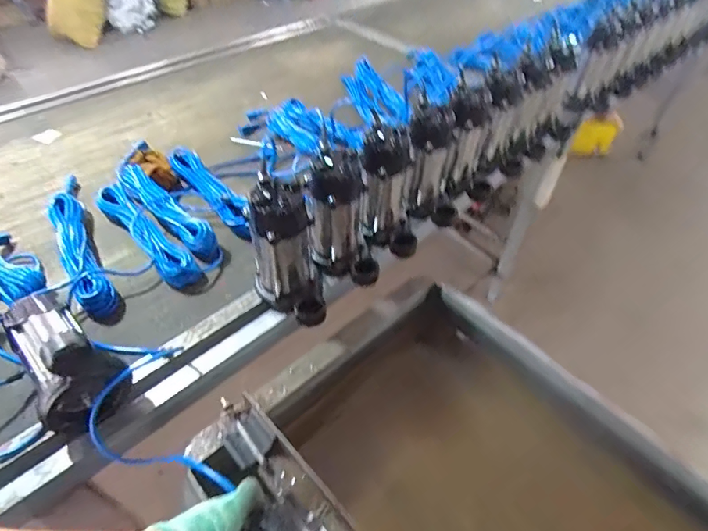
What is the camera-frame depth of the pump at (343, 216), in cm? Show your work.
Edges: (335, 148), (359, 286)
True span across the line of sight ≈ 26.0 cm
Span in the image = √((359 - 335)² + (286 - 148)²) = 140 px
Focal length ≈ 450 px
Depth = focal length · true span / span in the image = 450 · 26.0 / 140 = 83.6 cm
